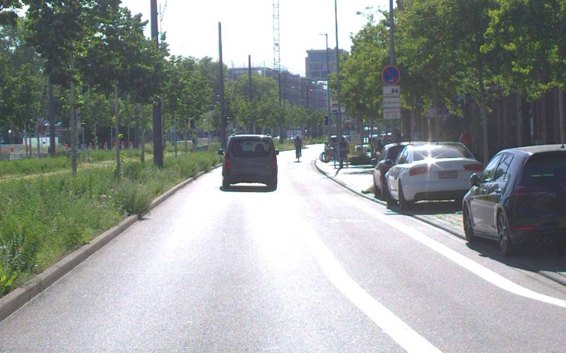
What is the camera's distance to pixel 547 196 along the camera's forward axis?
18.5 m

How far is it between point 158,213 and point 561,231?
479 inches

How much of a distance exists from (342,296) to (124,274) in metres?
2.96

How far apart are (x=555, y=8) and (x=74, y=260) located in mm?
15209

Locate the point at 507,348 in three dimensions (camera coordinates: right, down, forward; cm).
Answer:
(169, 129, 1097)

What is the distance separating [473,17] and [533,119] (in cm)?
2544

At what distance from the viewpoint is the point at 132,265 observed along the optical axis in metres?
17.7

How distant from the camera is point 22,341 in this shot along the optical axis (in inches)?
433

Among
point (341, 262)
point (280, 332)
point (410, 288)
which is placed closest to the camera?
point (280, 332)

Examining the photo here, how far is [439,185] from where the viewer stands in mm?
30882

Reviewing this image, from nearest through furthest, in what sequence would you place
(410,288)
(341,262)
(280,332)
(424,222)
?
(280,332) < (410,288) < (341,262) < (424,222)

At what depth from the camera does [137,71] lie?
39375 millimetres

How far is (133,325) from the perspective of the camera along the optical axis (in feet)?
39.7

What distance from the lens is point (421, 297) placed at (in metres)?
14.5

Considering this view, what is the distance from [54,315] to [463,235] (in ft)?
38.1

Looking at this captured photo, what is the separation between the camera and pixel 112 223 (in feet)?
79.6

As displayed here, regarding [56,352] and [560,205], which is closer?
[56,352]

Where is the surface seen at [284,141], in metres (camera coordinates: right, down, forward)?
(0.04, -1.13, 47.25)

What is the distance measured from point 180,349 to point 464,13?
93.1 feet

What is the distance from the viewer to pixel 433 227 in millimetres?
25209

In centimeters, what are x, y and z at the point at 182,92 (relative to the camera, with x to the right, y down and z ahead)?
(-414, -343, 5934)

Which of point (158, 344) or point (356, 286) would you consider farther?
point (356, 286)
